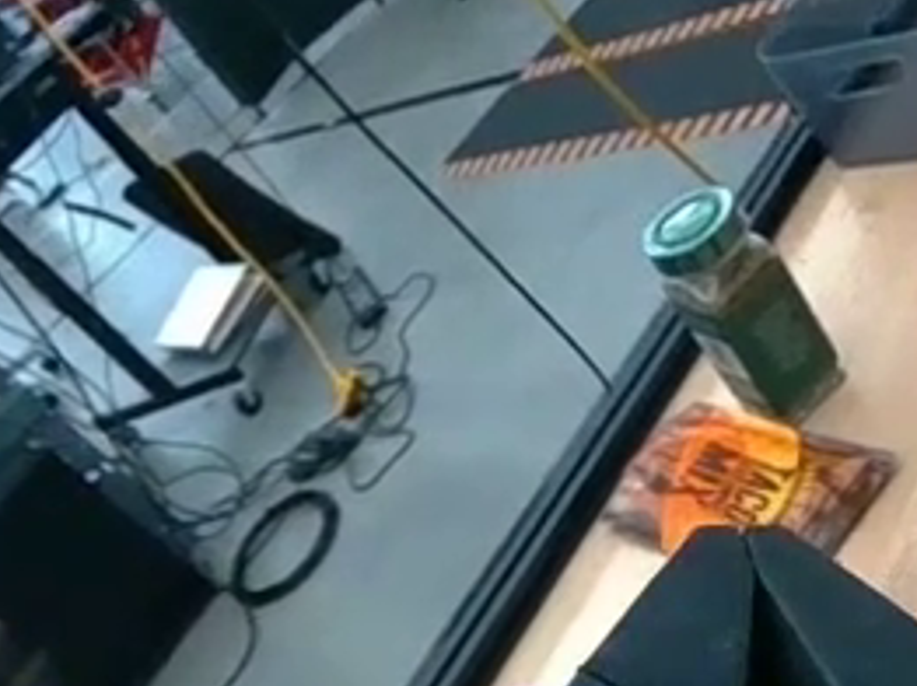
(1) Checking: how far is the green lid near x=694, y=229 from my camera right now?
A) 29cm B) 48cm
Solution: B) 48cm
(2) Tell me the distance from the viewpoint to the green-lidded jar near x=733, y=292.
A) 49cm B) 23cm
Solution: A) 49cm
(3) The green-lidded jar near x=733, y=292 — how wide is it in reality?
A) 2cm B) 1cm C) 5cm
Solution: C) 5cm
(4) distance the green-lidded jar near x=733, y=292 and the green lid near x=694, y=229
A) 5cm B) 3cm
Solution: B) 3cm
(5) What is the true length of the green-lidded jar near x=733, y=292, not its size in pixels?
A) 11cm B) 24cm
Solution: A) 11cm
